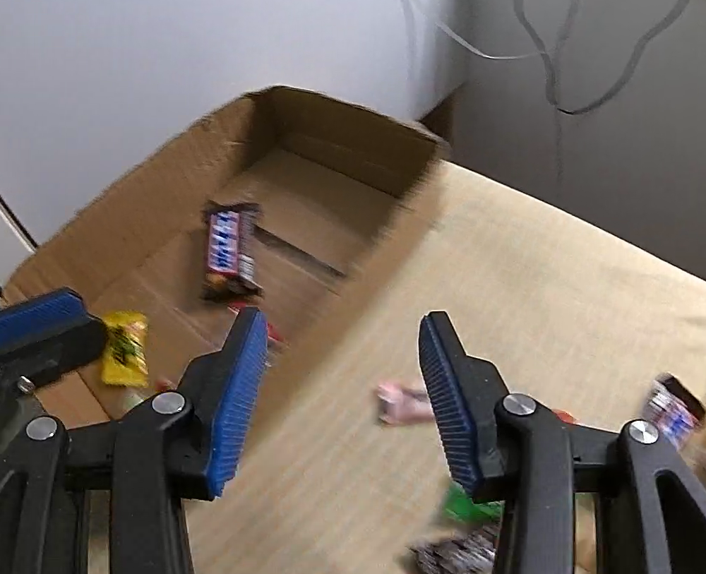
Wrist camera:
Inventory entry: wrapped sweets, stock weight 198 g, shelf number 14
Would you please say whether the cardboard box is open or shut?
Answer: It is open
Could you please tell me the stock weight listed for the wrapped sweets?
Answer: The listed stock weight of the wrapped sweets is 198 g.
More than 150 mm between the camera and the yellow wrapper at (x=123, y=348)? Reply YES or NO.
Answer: YES.
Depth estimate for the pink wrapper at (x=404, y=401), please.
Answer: Roughly 224 mm.
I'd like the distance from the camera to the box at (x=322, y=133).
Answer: Roughly 311 mm.
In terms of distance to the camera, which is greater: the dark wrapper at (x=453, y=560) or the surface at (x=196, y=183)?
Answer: The surface at (x=196, y=183).
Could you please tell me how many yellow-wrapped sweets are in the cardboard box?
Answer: Just one
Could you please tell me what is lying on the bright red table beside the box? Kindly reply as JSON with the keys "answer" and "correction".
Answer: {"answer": "several wrapped sweets", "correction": "The table is not bright red; it is a pale wood colour."}
